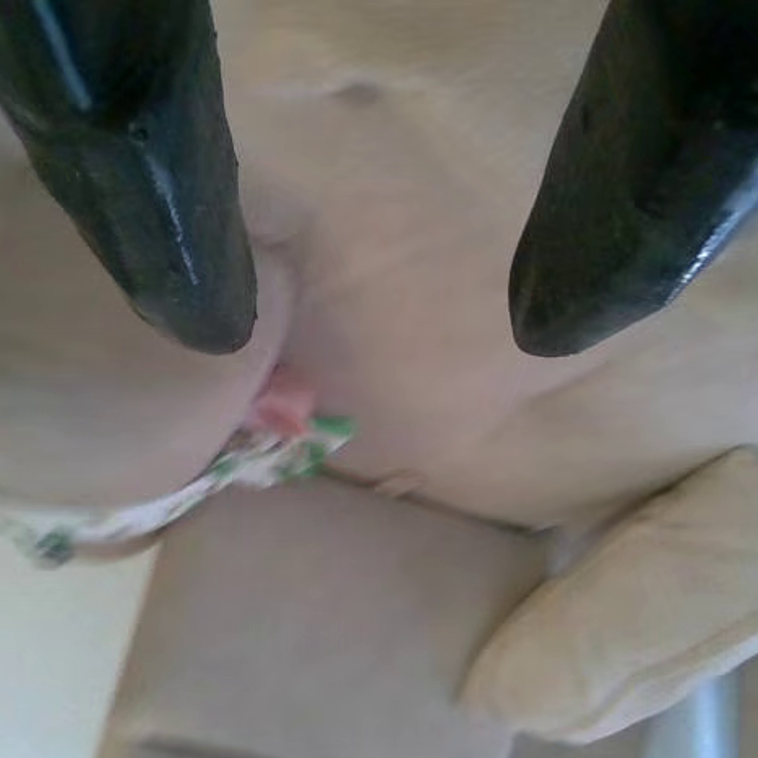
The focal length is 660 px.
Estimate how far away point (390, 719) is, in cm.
93.0
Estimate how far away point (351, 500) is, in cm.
92.7
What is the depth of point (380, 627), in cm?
92.7
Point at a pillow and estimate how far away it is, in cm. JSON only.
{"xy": [620, 624], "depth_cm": 79.6}
